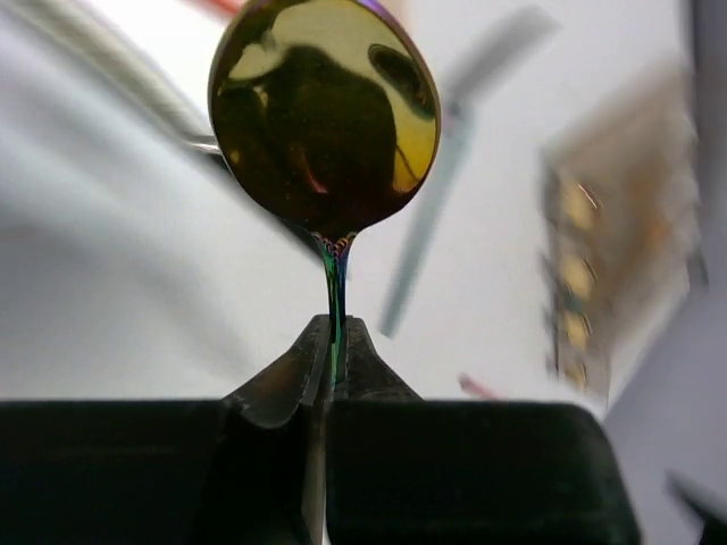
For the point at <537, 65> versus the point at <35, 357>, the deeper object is the point at <537, 65>.
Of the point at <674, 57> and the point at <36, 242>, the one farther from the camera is the point at <674, 57>.
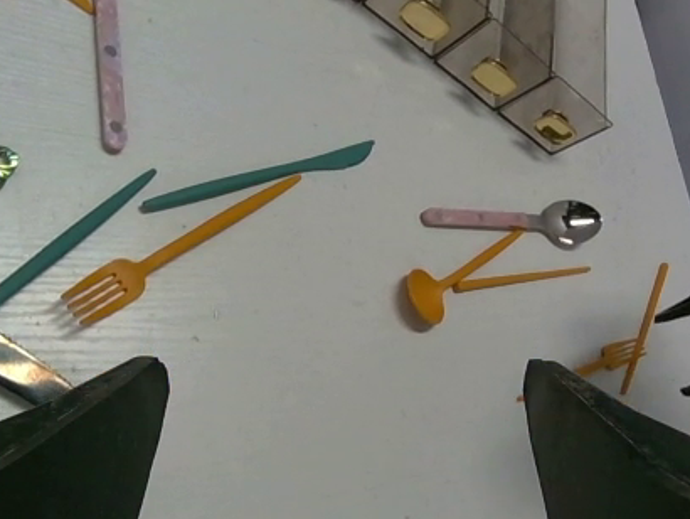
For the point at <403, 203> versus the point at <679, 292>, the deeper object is the point at <679, 292>.
